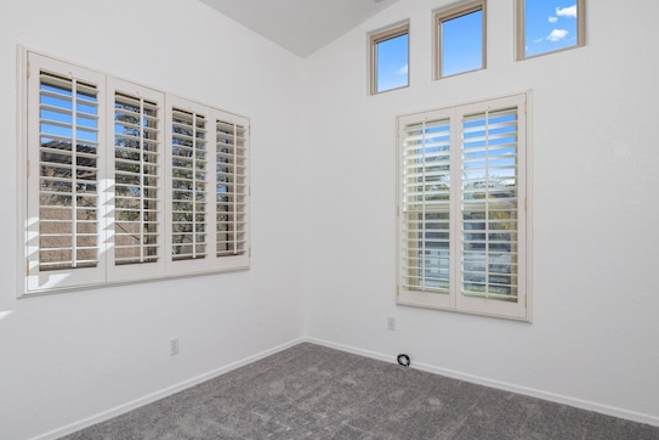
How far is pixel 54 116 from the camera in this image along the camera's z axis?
219cm

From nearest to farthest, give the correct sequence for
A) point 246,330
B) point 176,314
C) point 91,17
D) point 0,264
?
1. point 0,264
2. point 91,17
3. point 176,314
4. point 246,330

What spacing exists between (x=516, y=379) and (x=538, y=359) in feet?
0.76

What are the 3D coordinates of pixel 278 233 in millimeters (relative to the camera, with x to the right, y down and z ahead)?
(-510, 138, 3830)

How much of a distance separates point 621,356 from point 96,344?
336cm

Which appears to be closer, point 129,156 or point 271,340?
point 129,156

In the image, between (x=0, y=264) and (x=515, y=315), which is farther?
(x=515, y=315)

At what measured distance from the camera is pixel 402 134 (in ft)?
11.4

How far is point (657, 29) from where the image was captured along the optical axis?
8.27ft

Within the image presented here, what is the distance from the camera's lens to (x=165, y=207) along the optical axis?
107 inches

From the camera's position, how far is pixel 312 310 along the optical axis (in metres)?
4.11

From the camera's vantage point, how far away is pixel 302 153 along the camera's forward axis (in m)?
4.15

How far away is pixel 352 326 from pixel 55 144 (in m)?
2.84

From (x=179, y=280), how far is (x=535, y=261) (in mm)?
2631

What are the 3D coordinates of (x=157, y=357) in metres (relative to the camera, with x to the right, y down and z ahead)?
(-1.23, 0.98, 2.71)

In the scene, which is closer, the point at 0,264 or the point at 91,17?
the point at 0,264

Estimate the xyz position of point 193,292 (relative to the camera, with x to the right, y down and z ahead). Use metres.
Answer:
(-1.06, 0.56, 2.98)

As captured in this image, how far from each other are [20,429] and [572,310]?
11.4ft

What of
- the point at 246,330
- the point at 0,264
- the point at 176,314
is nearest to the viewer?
the point at 0,264

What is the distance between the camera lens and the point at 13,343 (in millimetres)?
2021

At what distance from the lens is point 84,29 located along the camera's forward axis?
7.63ft

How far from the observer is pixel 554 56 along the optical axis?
9.30ft

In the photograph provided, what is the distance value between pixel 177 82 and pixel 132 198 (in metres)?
0.97
